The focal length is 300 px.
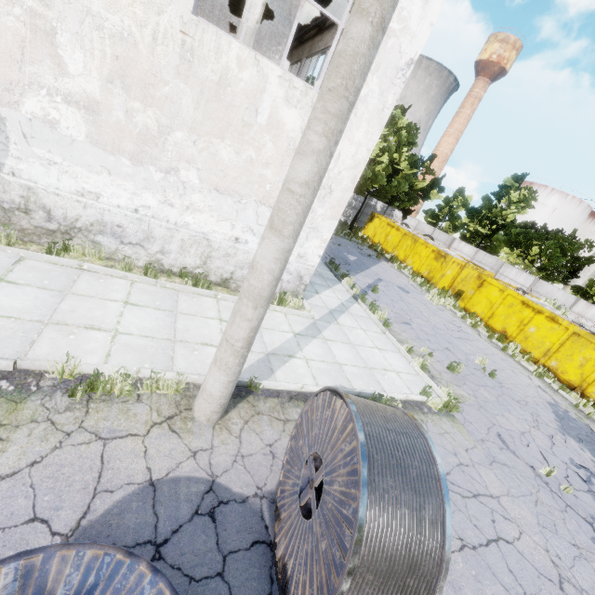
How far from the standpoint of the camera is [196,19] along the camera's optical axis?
5562 millimetres

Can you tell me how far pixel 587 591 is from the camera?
4.77 m

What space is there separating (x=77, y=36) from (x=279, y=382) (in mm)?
7201

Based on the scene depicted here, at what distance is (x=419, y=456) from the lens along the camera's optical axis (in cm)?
281

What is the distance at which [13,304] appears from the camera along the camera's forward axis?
196 inches

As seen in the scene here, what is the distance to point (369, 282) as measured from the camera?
52.4ft

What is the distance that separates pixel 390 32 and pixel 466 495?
31.6ft

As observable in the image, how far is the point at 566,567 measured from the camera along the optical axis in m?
5.02

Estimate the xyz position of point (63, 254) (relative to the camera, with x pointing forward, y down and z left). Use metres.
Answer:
(6.52, -0.95, 5.12)

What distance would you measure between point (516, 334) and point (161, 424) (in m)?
18.5

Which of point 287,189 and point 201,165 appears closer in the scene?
point 287,189

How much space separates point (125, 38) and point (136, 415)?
6549 mm

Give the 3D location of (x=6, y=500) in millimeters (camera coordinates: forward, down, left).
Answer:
(2914, 1990, 2846)

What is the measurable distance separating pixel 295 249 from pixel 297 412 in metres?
4.67

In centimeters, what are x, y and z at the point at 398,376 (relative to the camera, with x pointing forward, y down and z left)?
(829, 221, -281)

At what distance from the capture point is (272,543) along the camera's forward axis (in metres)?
3.54

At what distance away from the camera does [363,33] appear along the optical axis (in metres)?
2.64

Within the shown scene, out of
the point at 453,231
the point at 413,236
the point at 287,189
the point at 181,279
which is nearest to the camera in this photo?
the point at 287,189

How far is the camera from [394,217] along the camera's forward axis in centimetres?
3600

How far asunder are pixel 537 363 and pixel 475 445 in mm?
11560

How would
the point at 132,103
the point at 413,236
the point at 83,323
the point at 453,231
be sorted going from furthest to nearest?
the point at 453,231
the point at 413,236
the point at 132,103
the point at 83,323

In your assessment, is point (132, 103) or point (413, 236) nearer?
point (132, 103)
